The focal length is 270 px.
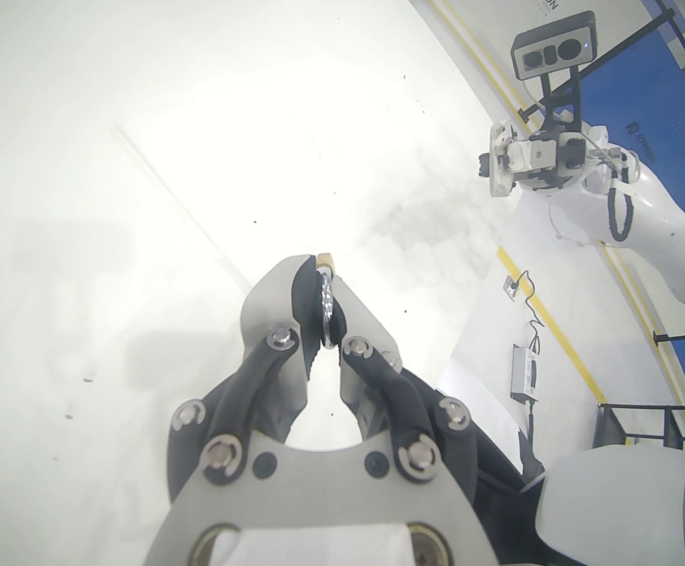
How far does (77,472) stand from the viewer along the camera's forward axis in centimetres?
14.6

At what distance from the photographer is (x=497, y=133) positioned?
0.208 metres

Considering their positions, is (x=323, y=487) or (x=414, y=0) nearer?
(x=323, y=487)

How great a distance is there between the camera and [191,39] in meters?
0.245

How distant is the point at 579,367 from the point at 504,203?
2.041m

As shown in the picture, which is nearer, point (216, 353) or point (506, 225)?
point (216, 353)

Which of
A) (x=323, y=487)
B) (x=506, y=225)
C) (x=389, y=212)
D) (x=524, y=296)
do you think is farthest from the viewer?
(x=524, y=296)

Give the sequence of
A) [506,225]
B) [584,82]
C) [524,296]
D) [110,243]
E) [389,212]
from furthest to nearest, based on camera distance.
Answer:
1. [584,82]
2. [524,296]
3. [506,225]
4. [389,212]
5. [110,243]

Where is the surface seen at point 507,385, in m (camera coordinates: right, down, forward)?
(0.857, 0.534, 1.416)

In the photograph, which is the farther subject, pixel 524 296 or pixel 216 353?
pixel 524 296

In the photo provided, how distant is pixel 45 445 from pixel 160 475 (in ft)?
0.235

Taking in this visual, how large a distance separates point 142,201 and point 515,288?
1.905 meters

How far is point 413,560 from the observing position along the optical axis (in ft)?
0.156

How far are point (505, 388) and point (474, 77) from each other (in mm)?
2330

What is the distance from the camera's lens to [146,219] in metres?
0.196

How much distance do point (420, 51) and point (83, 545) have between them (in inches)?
29.42

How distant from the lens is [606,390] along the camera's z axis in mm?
2041

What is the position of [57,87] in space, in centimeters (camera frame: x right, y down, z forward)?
(-22.4, -15.3, 17.8)

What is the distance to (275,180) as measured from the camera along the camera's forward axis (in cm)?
26.0

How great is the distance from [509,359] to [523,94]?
2.270 meters

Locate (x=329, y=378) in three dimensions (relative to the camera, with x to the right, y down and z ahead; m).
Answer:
(-0.012, 0.088, 0.250)

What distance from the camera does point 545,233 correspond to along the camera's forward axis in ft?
6.884

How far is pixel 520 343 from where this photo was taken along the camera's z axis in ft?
5.086
